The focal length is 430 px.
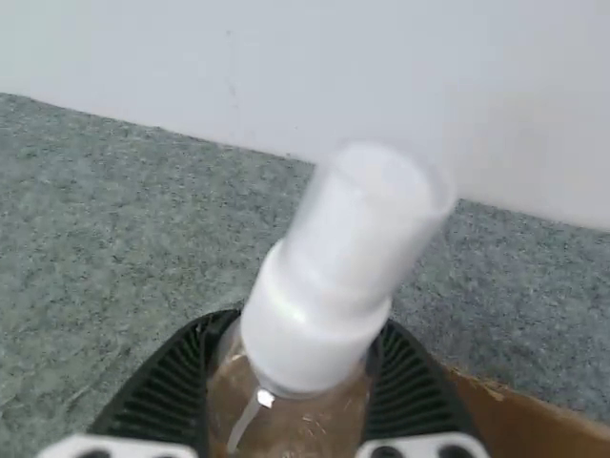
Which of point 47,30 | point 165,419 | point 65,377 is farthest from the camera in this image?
point 47,30

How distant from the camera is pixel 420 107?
0.342m

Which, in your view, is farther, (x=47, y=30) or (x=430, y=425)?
(x=47, y=30)

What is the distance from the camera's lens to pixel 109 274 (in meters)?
0.306

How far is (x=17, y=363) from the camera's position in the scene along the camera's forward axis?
262 millimetres

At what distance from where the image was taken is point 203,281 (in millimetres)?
307

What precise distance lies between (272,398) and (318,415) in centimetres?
1.3

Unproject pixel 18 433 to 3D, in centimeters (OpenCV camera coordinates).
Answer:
(-16.3, 11.3, 23.6)

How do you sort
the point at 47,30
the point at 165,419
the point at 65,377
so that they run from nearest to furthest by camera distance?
the point at 165,419
the point at 65,377
the point at 47,30

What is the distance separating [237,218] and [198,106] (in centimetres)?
12.2

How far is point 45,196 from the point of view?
35.1 centimetres

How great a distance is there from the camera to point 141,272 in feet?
1.011

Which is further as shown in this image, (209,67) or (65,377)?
(209,67)

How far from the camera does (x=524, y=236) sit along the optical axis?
1.199 feet

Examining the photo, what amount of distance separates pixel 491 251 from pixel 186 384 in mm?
313

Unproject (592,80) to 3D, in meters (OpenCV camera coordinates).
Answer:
(0.191, -0.102, 0.294)

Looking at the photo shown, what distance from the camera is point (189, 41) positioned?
1.131 feet

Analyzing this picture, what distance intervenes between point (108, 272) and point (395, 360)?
26.2 cm

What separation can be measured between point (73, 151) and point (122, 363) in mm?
216

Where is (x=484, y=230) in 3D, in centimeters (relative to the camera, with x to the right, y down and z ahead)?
(14.6, 0.1, 36.7)

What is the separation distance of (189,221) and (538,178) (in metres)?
0.292

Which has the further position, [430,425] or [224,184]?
[224,184]

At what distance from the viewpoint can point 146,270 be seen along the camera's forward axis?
309 mm
